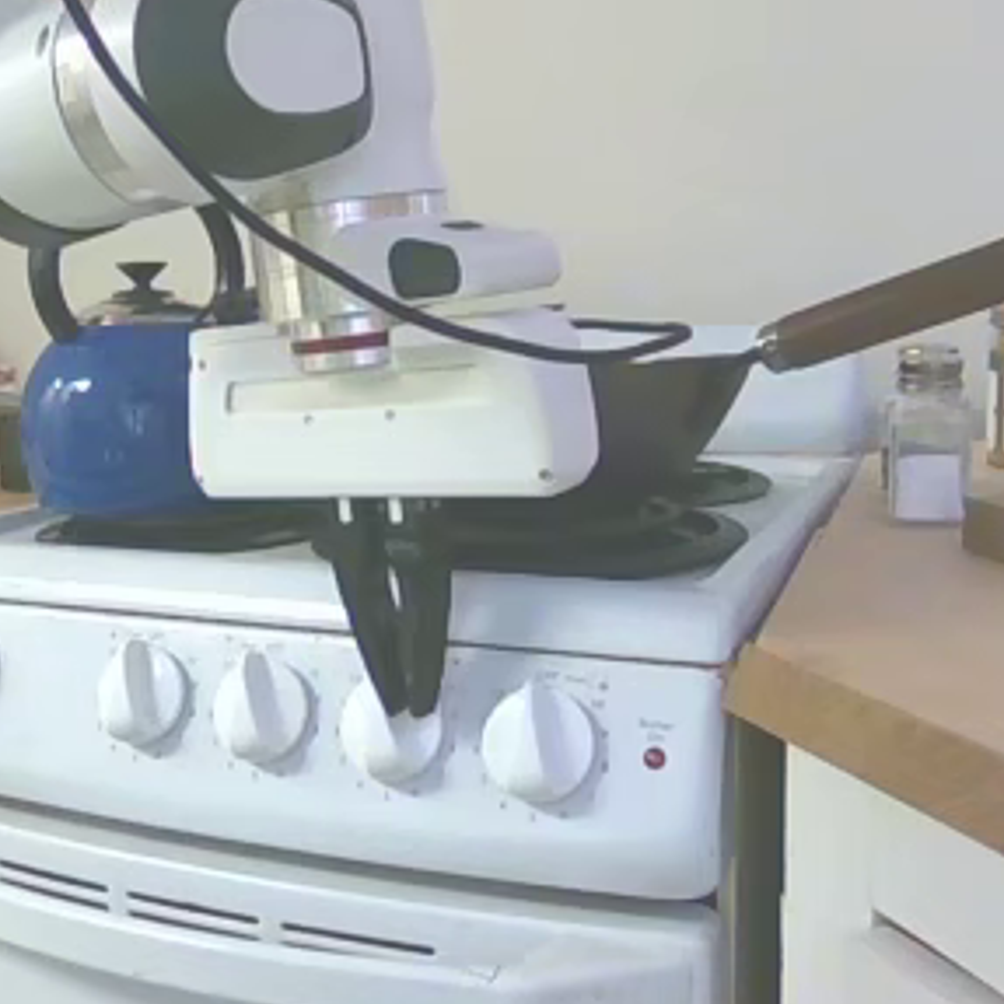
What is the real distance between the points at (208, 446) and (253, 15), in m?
0.225
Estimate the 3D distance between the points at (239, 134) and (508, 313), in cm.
12.6
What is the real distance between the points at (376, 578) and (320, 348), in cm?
10.6
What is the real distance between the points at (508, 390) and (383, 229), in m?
0.082
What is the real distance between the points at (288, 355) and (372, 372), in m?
0.045
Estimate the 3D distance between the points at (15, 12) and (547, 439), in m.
0.268
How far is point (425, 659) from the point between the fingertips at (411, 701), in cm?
2.5
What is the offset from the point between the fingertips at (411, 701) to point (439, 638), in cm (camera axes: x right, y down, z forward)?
1.2, -2.9, -0.6
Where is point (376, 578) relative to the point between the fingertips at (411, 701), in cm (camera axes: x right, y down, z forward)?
-1.6, -5.6, -1.1
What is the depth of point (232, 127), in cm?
48.3
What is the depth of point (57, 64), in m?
0.503
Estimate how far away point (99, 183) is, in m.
0.519
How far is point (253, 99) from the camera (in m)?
0.481
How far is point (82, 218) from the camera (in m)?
0.550
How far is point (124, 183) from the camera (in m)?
0.513
